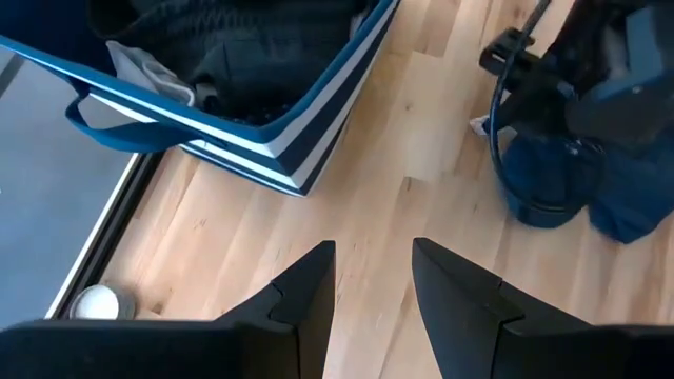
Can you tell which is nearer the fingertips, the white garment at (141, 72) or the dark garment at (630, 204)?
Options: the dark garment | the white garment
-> the white garment
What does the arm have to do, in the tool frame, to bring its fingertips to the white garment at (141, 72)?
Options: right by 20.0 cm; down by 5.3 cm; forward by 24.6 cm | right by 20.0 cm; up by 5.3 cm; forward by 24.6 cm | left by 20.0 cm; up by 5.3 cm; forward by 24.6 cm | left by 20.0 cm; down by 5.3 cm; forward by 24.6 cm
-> left by 20.0 cm; up by 5.3 cm; forward by 24.6 cm
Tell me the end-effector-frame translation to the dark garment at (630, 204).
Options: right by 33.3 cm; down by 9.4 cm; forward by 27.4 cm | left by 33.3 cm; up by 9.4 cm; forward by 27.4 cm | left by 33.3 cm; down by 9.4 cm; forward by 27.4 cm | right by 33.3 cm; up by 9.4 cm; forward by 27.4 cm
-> right by 33.3 cm; down by 9.4 cm; forward by 27.4 cm
